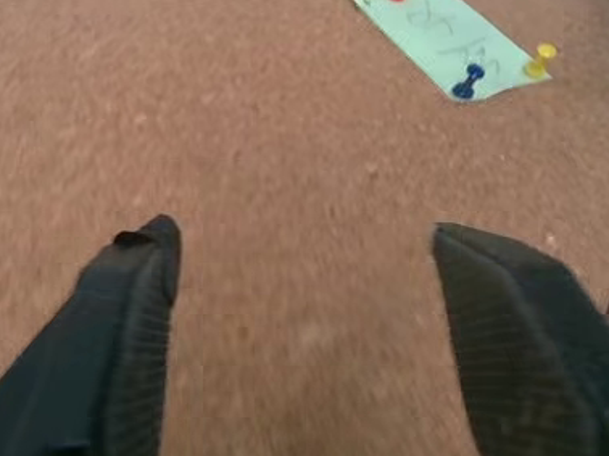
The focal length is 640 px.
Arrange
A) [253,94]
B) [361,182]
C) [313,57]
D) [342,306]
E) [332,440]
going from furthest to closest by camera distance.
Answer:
[313,57], [253,94], [361,182], [342,306], [332,440]

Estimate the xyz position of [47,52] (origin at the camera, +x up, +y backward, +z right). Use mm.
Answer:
(63, -220, -92)

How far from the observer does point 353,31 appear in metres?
0.26

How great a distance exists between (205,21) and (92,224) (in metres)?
0.11

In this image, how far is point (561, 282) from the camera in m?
0.08

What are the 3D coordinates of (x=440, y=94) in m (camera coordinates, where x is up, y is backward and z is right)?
(0.050, -0.238, 0.050)

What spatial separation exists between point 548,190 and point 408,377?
0.09 meters

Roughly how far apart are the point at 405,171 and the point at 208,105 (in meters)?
0.07

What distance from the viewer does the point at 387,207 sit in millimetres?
197

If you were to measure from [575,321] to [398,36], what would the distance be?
8.04 inches

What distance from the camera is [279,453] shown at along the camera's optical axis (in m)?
0.14

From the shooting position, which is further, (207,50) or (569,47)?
(569,47)

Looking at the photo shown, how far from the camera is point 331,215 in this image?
0.19 meters

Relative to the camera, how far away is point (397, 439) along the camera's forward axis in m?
0.15

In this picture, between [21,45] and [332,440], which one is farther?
[21,45]

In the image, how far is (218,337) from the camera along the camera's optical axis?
15.9 cm

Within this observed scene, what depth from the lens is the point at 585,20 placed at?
29.2 centimetres

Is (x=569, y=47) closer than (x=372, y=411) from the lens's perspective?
No

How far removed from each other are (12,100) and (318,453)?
0.15 metres

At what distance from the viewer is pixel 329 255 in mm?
181

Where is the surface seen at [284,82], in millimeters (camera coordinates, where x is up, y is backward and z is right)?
(52, -228, -7)

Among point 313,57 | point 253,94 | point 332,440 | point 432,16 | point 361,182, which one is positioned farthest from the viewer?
point 432,16

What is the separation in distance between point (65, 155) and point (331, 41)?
0.12 metres
